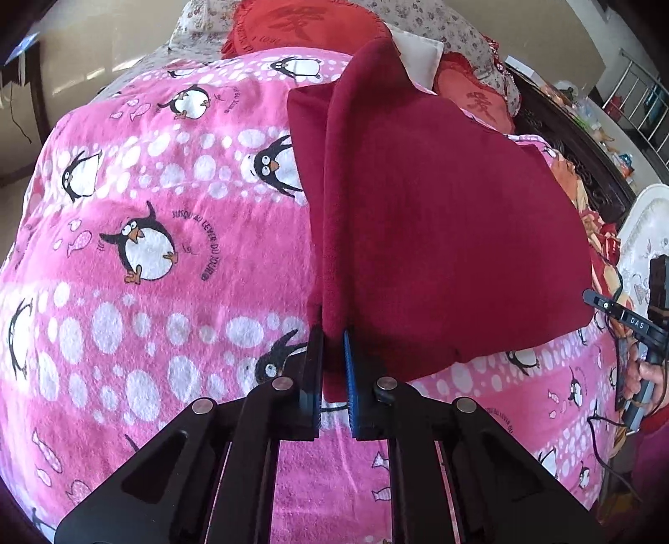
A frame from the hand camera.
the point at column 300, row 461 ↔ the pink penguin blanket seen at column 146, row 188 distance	0.19 m
